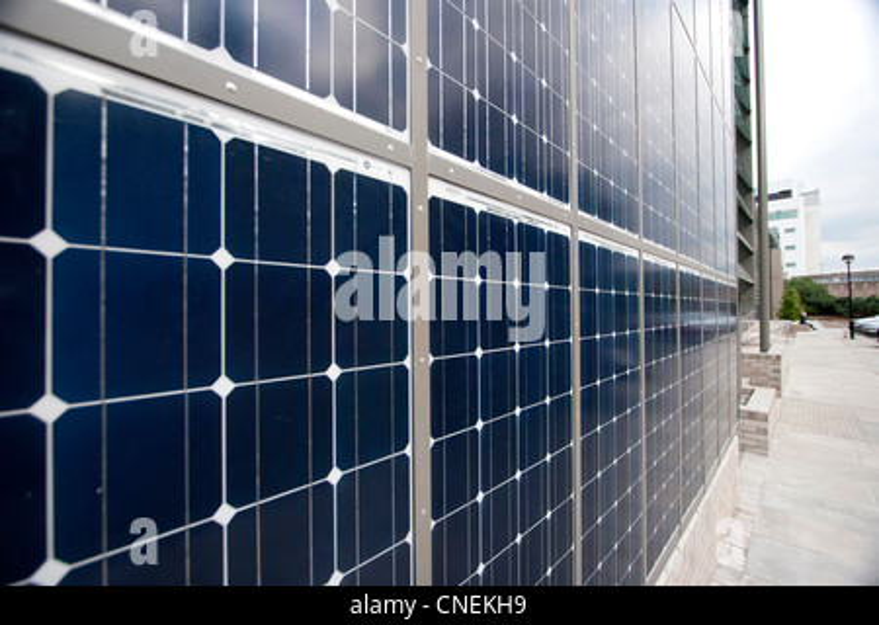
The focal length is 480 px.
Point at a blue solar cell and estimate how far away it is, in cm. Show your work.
Position in the image: (79, 168)
Edge pixels: (75, 92), (83, 243)
Size in pixels = √((83 − 75)² + (243 − 92)²) = 151 px
True size ≈ 12.5 cm
Distance = focal length × true size ÷ size in pixels = 480 × 12.5 ÷ 151 = 39.7 cm
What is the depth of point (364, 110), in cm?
60.1
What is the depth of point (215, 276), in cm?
46.6
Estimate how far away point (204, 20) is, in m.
0.464
